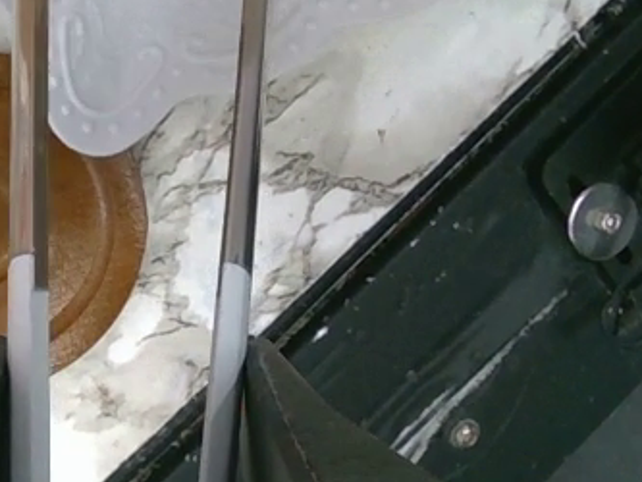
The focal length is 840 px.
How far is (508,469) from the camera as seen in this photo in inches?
13.95

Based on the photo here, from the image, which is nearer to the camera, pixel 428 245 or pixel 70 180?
pixel 70 180

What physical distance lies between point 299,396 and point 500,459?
10.12 inches

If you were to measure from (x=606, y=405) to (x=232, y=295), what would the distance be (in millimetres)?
275

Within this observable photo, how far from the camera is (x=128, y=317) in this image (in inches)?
11.10

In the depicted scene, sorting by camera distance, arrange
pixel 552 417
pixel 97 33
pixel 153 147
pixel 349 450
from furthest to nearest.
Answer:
1. pixel 552 417
2. pixel 153 147
3. pixel 97 33
4. pixel 349 450

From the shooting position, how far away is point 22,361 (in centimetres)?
12.6

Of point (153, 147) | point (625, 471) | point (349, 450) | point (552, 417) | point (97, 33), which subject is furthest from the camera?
point (625, 471)

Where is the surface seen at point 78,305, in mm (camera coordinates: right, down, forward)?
(-79, 21, 264)

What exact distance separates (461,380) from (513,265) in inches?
1.92

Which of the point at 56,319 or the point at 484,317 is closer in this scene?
the point at 56,319

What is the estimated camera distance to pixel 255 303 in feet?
0.985

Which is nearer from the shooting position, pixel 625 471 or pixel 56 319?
pixel 56 319

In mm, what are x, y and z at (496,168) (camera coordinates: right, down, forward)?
(63, -27, 328)

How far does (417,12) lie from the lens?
30.3cm

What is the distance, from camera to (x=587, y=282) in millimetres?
350

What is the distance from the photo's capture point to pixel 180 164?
27.9cm

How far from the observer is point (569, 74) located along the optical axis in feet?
1.088

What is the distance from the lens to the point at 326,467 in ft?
0.295

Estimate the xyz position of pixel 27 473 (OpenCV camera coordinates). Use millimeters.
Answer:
(-46, 36, 124)

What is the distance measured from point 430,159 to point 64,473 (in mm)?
174

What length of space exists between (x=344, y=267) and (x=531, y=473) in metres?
0.124

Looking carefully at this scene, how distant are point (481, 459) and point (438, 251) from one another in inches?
3.48
